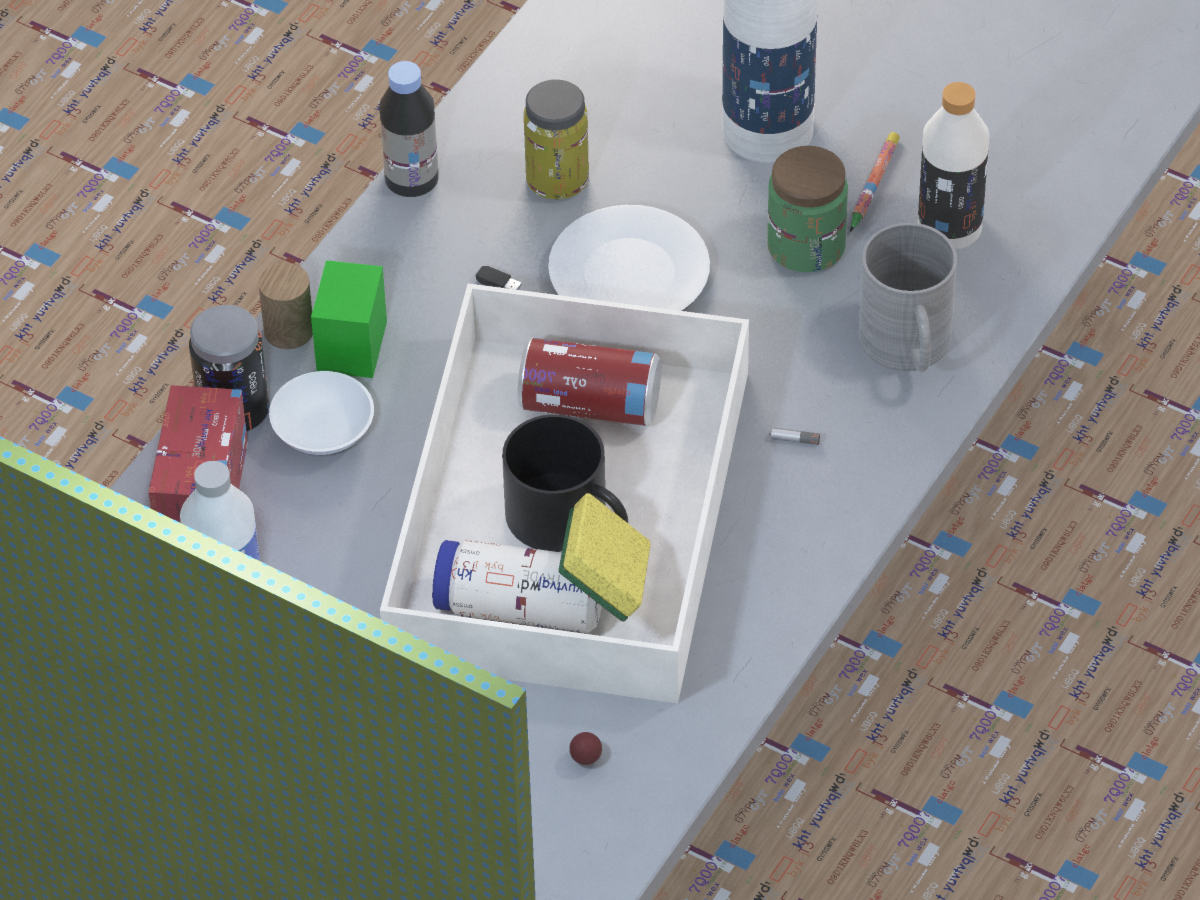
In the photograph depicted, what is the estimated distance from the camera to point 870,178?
4.223 meters

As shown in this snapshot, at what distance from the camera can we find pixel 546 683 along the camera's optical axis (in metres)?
3.862

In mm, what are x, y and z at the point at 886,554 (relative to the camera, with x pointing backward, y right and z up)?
(-3962, 255, -93)

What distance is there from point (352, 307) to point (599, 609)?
38.1cm

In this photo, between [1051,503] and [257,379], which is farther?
[1051,503]

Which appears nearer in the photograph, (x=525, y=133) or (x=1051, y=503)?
(x=525, y=133)

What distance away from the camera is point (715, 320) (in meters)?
4.029

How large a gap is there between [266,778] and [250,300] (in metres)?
1.691

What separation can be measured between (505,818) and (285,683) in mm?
199

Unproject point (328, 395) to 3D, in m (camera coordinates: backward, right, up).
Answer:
(-4.062, -0.248, 0.050)

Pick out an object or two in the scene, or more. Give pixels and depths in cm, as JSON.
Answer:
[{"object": "jar", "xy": [510, 586], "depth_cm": 385.5}, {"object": "sponge", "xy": [605, 557], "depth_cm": 382.4}]

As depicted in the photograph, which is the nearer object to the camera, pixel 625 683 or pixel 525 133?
pixel 625 683

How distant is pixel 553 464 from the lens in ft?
13.110

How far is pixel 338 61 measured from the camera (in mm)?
5379

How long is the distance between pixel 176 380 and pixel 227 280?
0.159m

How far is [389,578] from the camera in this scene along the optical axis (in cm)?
384.6

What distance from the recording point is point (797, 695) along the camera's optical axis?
4769mm

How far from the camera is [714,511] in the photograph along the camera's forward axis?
3945 millimetres
